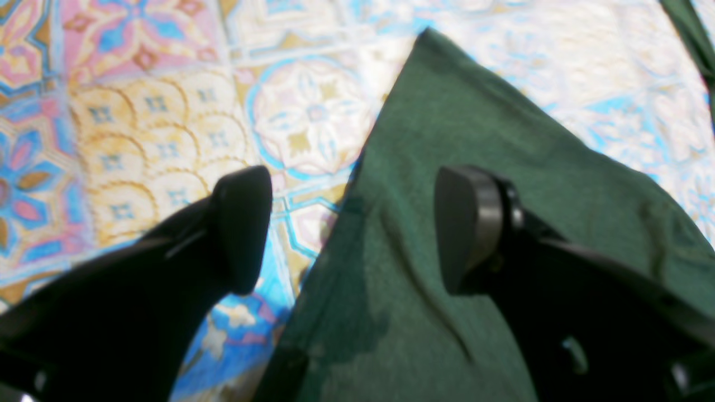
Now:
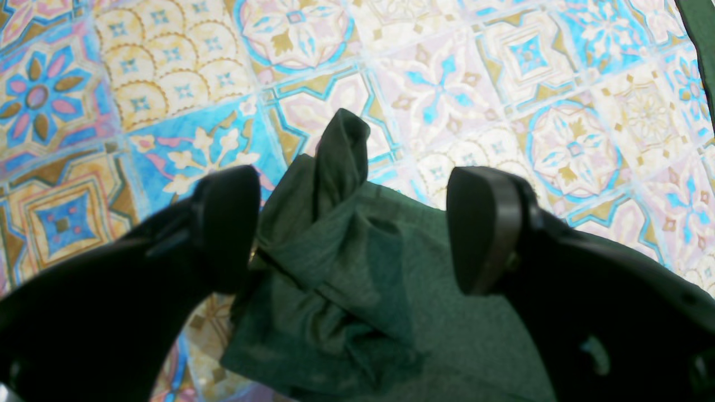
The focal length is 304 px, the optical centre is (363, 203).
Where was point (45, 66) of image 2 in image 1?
[8, 154]
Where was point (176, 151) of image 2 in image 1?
hidden
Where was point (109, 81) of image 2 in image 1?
[84, 181]
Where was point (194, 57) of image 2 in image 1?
[195, 154]
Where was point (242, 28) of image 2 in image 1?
[254, 123]
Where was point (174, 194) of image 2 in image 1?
hidden
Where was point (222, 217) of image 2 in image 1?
on the gripper
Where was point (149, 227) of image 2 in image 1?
on the gripper
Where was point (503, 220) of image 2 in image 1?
on the gripper
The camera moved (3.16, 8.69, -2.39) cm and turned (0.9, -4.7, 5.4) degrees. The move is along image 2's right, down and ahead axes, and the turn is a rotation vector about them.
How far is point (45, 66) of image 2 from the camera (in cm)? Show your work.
Match in image 1: (8, 154)
Lens distortion: too large to triangulate
Depth: about 20.0 cm
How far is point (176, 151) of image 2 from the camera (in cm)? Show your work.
Match in image 1: hidden, so can't triangulate
Depth: about 20.3 cm
